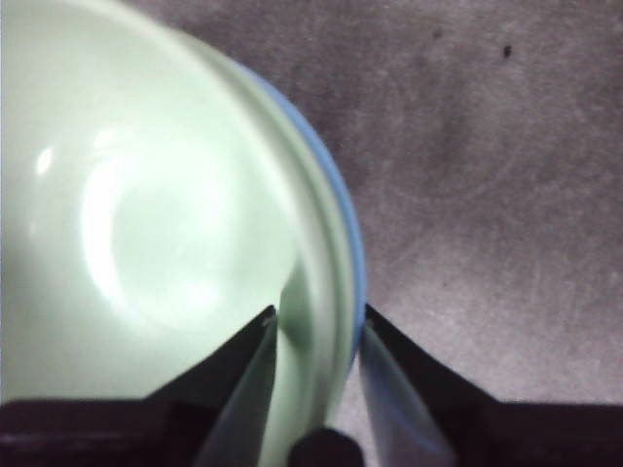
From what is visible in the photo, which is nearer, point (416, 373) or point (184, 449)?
point (184, 449)

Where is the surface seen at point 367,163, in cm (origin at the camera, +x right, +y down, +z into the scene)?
(1.8, -2.6, 16.6)

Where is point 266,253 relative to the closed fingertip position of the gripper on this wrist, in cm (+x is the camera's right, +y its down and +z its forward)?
(-1.8, -1.9, 1.3)

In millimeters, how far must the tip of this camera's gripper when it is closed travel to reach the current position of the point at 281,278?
18

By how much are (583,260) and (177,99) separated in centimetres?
14.6

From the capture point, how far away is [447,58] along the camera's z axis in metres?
0.155

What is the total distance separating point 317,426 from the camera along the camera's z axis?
0.106 meters

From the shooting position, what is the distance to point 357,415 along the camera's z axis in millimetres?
182

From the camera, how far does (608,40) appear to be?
0.468ft

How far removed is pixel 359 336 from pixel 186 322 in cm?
7.6

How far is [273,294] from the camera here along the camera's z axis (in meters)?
0.147

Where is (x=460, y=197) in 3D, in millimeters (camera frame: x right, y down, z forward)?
(52, -13, 160)

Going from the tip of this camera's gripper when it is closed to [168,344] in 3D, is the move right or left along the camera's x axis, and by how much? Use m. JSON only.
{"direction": "left", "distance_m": 0.056}

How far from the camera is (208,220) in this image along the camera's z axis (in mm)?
156

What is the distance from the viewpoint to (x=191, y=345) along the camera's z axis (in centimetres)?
16.4

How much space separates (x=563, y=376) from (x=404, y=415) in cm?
10.4

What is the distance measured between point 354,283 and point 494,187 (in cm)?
7.5

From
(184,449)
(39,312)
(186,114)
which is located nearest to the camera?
(184,449)

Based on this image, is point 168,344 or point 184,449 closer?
point 184,449

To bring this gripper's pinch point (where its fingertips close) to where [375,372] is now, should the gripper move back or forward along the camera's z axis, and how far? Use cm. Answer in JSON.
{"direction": "back", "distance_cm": 2.7}

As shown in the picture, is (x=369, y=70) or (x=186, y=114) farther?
(x=369, y=70)

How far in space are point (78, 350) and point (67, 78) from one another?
9.5cm

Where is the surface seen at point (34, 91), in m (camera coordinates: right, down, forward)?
(-0.088, -0.044, 0.136)

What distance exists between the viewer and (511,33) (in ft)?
0.488

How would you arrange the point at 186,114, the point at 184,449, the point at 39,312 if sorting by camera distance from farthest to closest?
the point at 39,312 > the point at 186,114 > the point at 184,449

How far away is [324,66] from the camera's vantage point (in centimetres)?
16.5
